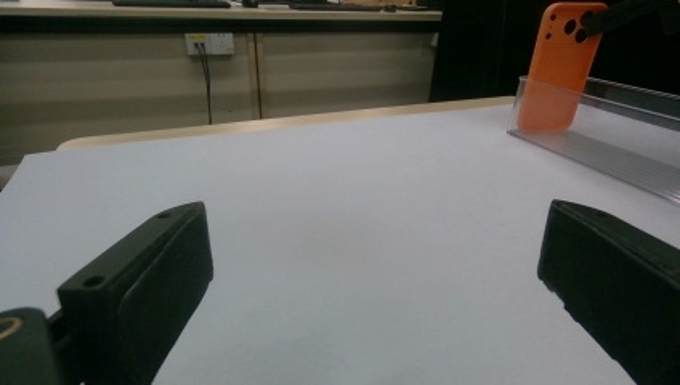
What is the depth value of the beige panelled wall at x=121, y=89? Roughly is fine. 50 inches or so.
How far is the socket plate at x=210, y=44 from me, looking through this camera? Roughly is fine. Roughly 52 inches from the viewpoint.
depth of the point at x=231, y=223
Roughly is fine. I'd estimate 11 inches.
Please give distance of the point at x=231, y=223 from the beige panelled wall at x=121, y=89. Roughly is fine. Roughly 51 inches.
